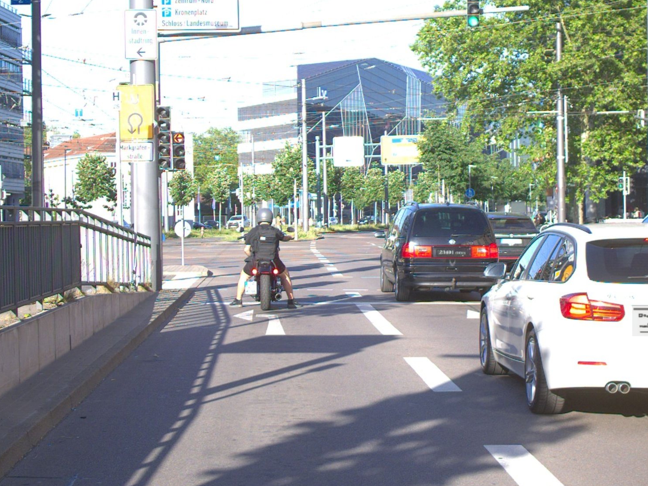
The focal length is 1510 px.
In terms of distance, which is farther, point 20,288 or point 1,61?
point 1,61

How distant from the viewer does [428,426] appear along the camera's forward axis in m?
11.1

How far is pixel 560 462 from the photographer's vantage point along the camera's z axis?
937 cm

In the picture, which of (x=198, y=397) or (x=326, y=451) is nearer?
(x=326, y=451)

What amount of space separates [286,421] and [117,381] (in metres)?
2.93

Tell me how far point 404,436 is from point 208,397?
269cm

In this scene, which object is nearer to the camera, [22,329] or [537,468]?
[537,468]

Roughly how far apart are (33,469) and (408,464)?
231 centimetres

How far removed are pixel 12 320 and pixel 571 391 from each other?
4.88 m

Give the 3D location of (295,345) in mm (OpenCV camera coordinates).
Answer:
(-344, 1193, 17714)

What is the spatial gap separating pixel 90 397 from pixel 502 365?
4046mm

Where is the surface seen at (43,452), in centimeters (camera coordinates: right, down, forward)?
(-179, 133, 959)

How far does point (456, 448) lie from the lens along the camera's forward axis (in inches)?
398

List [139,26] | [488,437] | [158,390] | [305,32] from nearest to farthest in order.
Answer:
[488,437] → [158,390] → [139,26] → [305,32]

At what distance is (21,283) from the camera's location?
41.0 ft

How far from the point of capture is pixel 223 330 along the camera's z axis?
65.4 ft

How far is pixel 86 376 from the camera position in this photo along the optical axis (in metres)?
13.2

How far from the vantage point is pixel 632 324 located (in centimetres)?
1057

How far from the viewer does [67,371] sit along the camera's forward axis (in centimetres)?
1354

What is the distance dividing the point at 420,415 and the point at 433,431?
779 millimetres

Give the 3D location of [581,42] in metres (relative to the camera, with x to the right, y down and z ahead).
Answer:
(13.40, -10.37, 78.85)

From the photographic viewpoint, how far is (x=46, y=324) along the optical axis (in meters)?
12.9

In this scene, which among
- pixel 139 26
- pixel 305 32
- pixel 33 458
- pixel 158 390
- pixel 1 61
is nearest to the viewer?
pixel 33 458
